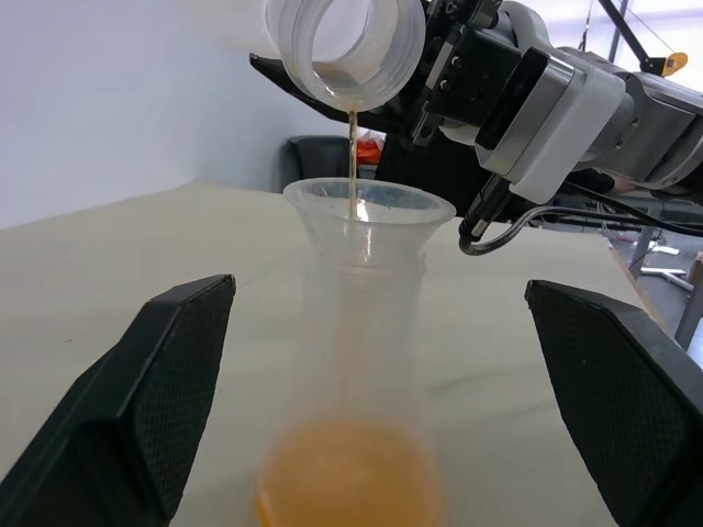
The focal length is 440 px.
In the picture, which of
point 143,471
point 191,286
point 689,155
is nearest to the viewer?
point 143,471

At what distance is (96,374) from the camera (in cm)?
6.1

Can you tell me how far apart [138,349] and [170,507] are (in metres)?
0.027

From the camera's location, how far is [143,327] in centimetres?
6.9

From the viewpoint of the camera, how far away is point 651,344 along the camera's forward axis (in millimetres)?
66

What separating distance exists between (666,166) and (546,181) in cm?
11.4

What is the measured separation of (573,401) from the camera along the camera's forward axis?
0.261 feet

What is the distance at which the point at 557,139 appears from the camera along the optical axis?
0.495 feet

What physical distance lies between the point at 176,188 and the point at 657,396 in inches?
32.78

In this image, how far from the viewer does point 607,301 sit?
0.269 ft

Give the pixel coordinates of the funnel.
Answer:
[369,210]

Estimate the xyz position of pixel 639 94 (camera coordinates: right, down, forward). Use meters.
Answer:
(0.136, -0.081, 0.202)

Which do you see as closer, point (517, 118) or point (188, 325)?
point (188, 325)

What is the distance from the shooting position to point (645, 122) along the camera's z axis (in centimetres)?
21.1

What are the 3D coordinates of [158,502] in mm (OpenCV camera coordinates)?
(-29, 36, 64)

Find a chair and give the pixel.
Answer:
(330, 159)

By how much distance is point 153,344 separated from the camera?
0.211 feet

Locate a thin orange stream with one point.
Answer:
[352,153]

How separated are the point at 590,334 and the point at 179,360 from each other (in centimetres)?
7.0
